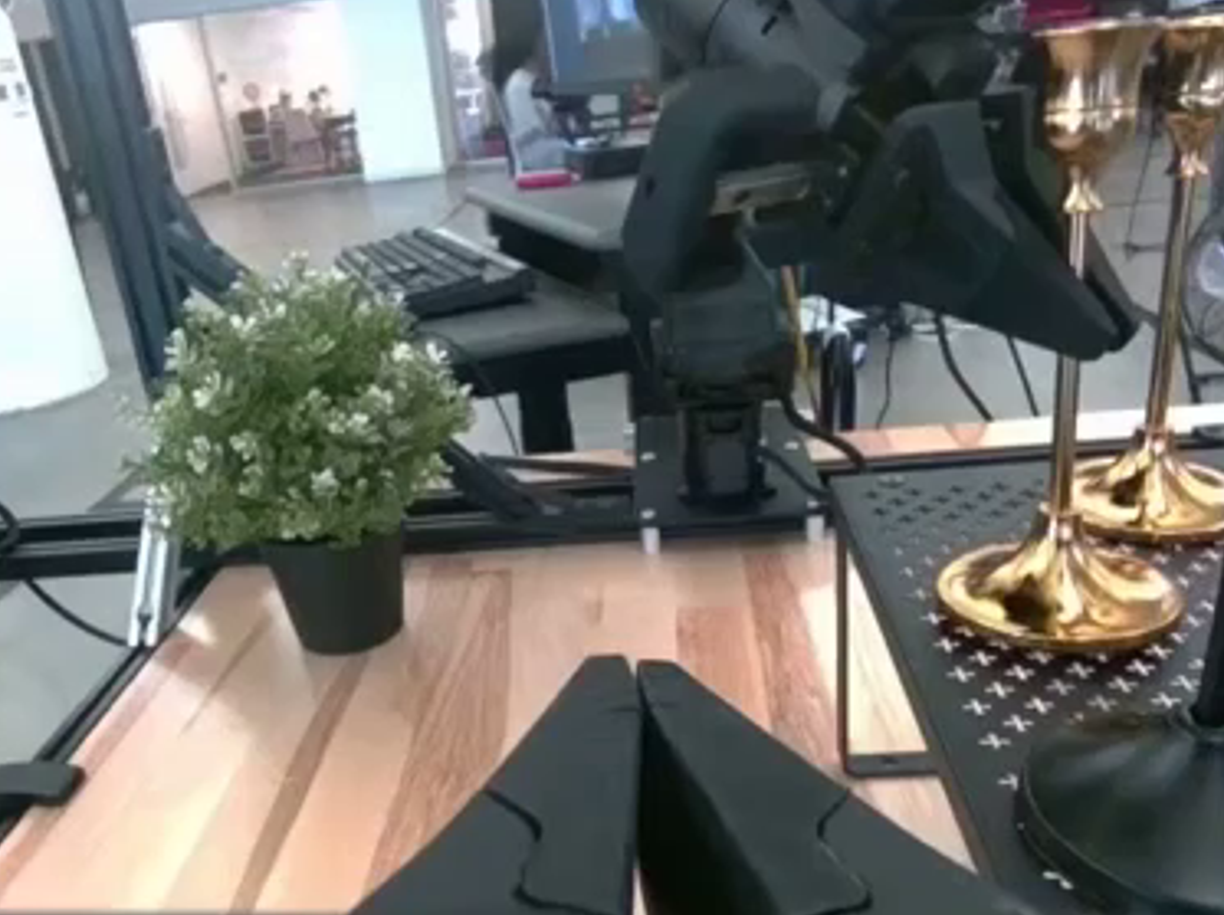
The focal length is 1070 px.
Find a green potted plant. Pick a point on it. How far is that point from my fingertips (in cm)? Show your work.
Where the fingertips would meet: at (636, 702), depth ≈ 10.9 cm
Green potted plant: at (310, 411), depth ≈ 54.2 cm
Ahead = object depth - fingertip depth = 54.2 - 10.9 = 43.3 cm
Right of the fingertips ≈ -12.4 cm
Down from the fingertips ≈ -7.4 cm
Straight-line distance = sqrt(ahead^2 + right^2 + down^2) = sqrt(43.3^2 + (-12.4)^2 + (-7.4)^2) = 45.6 cm
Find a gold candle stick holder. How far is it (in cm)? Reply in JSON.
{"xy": [1051, 595], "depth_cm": 31.3}
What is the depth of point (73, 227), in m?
3.870
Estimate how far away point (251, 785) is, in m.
0.528
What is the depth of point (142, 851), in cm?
48.9
